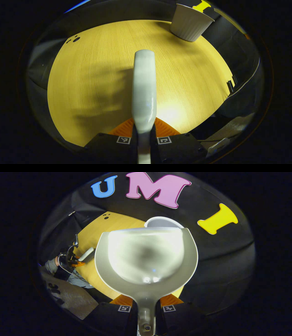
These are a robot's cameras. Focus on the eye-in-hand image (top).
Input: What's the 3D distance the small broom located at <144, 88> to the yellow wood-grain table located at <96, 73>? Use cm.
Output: Around 16.8 centimeters
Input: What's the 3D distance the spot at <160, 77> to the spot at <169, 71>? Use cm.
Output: Around 4.1 centimeters
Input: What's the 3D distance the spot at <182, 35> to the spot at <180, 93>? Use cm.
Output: Around 30.4 centimeters
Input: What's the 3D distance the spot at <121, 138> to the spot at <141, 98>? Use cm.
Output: Around 6.7 centimeters
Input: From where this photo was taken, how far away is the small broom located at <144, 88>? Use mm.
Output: Around 108 millimeters
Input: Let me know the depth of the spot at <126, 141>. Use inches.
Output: Around 2.4 inches
